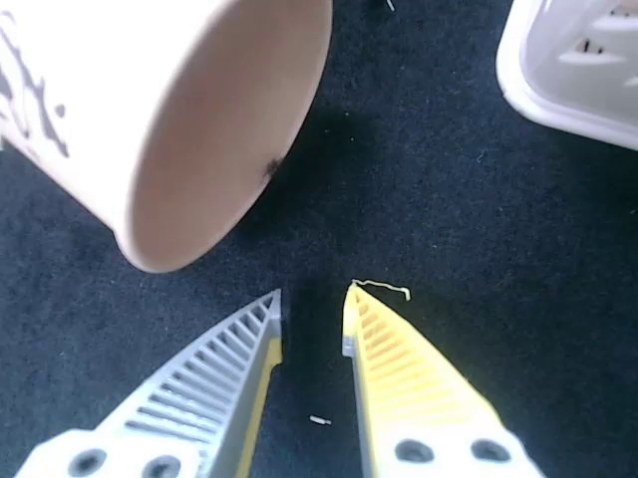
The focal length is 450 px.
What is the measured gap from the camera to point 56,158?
81 mm

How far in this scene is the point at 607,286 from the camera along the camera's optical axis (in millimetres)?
132

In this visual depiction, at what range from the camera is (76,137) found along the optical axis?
76 mm

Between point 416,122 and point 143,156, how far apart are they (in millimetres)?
95

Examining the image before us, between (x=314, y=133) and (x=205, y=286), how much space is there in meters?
0.059

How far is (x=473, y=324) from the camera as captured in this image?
0.441ft

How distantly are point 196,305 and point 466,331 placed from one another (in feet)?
0.269

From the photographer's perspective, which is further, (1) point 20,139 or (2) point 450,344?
(2) point 450,344

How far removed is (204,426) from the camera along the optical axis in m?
0.083

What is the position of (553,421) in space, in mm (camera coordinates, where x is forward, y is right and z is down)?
(130, 70, 54)

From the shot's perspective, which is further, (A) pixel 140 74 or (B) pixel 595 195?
(B) pixel 595 195

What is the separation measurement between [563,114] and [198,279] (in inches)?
4.76

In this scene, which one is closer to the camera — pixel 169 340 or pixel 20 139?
pixel 20 139

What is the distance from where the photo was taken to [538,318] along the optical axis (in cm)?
13.3

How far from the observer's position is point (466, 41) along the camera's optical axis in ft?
0.472

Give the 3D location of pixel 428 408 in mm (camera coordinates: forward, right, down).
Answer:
(85, 22, 33)

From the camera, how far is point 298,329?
0.138m
